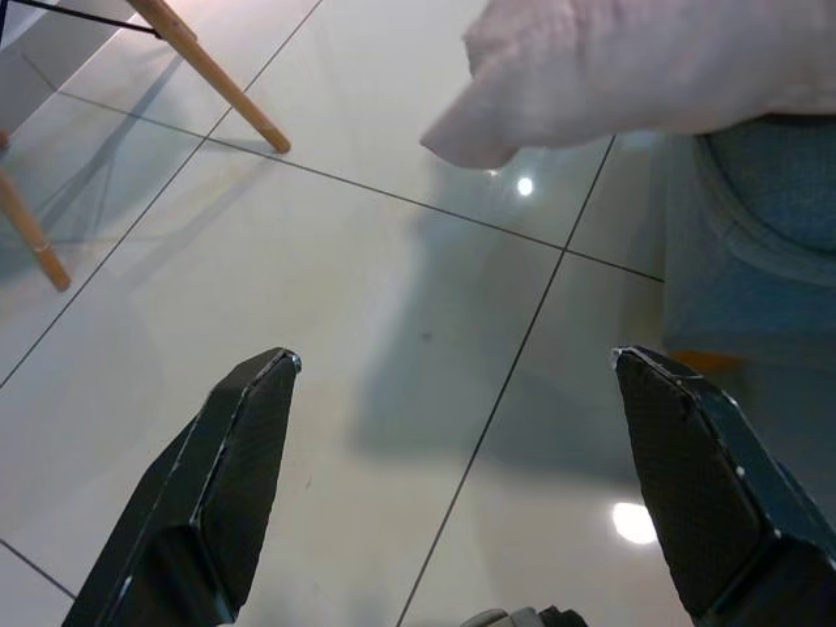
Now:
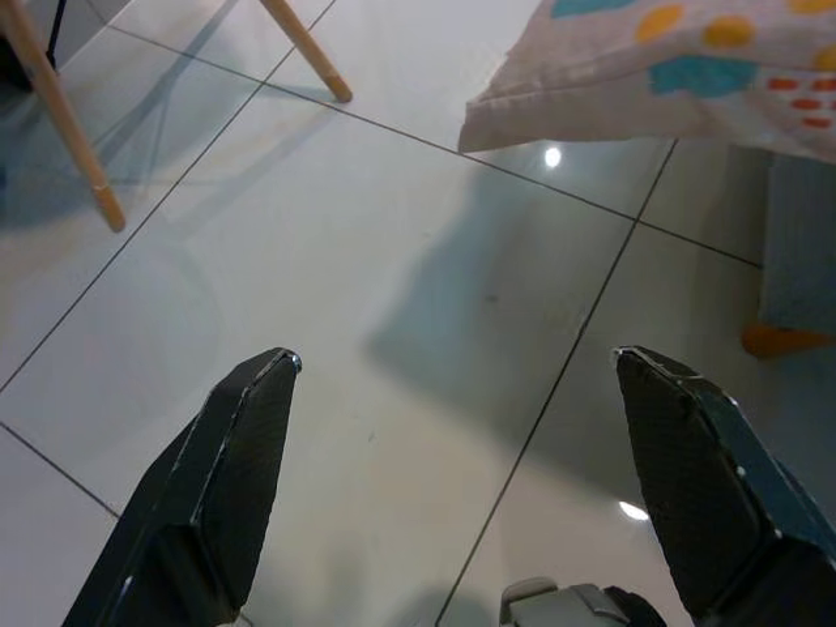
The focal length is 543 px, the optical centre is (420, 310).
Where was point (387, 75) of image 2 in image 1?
[324, 124]
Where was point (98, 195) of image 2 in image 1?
[40, 256]
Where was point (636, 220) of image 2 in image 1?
[564, 249]
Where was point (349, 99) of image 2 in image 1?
[287, 150]
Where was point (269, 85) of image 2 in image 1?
[211, 140]
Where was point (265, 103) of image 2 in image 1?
[208, 157]
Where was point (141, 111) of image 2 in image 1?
[88, 172]
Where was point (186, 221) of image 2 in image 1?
[130, 276]
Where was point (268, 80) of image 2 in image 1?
[210, 135]
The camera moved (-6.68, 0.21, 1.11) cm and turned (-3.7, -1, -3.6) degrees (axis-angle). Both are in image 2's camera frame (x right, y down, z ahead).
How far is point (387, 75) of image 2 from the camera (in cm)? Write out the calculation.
In image 1: (324, 124)
Lens distortion: small
Without the rotation = (324, 124) rotated by (3.7, 1, 3.6) degrees = (345, 79)
Parallax in x = 345 - 387 = -42 px
Pixels from centre = 345 - 420 = -75 px
Depth = (focal length · move right - pixels from centre · move ahead) / parallax = (543 · (-6.68) - (-75) · 1.11) / (-42) = (-3627.24 - (-83.25)) / (-42) = -3543.99 / (-42) = 84.4 cm
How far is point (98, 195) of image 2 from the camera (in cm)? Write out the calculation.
In image 1: (40, 256)
Lens distortion: small
Without the rotation = (40, 256) rotated by (3.7, 1, 3.6) degrees = (55, 198)
Parallax in x = 55 - 98 = -43 px
Pixels from centre = 55 - 420 = -365 px
Depth = (focal length · move right - pixels from centre · move ahead) / parallax = (543 · (-6.68) - (-365) · 1.11) / (-43) = (-3627.24 - (-405.15)) / (-43) = -3222.09 / (-43) = 74.9 cm
